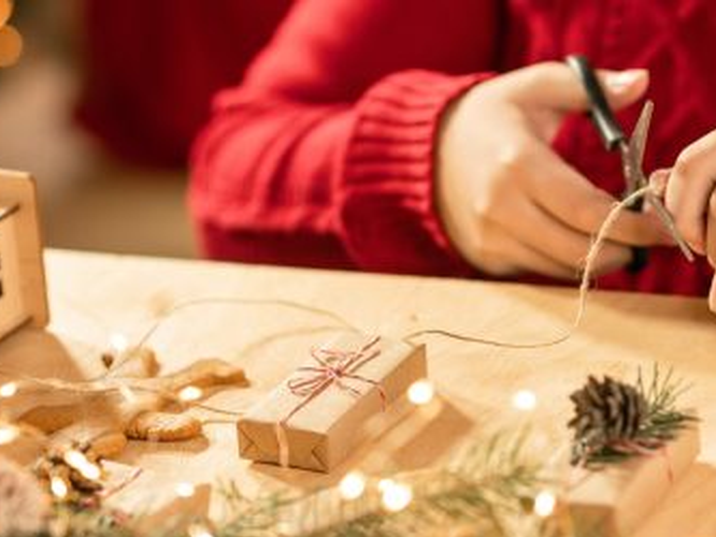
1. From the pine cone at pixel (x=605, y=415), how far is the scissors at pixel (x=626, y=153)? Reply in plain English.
The scissors at pixel (x=626, y=153) lies at a distance from the pine cone at pixel (x=605, y=415) of about 0.25 metres.
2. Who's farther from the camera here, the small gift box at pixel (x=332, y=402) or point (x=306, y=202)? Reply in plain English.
Comparing how far the small gift box at pixel (x=332, y=402) and point (x=306, y=202) are from the camera, the farther is point (x=306, y=202).
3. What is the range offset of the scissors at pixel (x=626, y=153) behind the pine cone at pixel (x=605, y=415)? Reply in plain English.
Behind the pine cone at pixel (x=605, y=415), at a greater camera distance, sits the scissors at pixel (x=626, y=153), by 0.19 metres.
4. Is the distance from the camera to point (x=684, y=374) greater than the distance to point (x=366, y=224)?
No
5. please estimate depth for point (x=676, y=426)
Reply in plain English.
From the lens, point (x=676, y=426) is about 1.29 metres away.
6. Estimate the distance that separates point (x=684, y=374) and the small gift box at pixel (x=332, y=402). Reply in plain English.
A straight line from point (x=684, y=374) to the small gift box at pixel (x=332, y=402) would be 0.21 metres long.
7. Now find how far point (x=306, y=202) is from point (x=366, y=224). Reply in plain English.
The Euclidean distance from point (x=366, y=224) to point (x=306, y=202) measures 0.10 metres.
